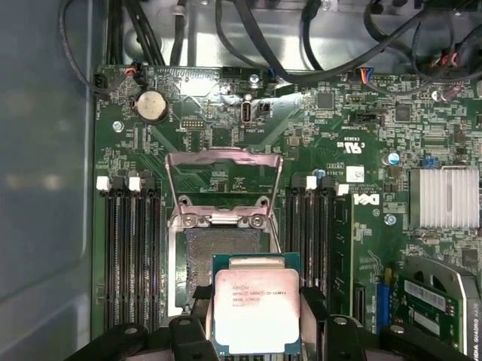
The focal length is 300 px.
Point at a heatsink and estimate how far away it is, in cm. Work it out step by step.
Pixel: (444, 195)
Opposite edges: (444, 168), (444, 228)
Apparent size = 228 - 168 = 60 px
Physical size ≈ 4.2 cm
Depth = focal length * physical size / apparent size = 300 * 4.2 / 60 = 21.0 cm
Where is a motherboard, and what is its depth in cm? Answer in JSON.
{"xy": [355, 168], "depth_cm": 21.7}
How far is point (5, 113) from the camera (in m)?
0.129
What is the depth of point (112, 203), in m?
0.204
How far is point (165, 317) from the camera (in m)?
0.208
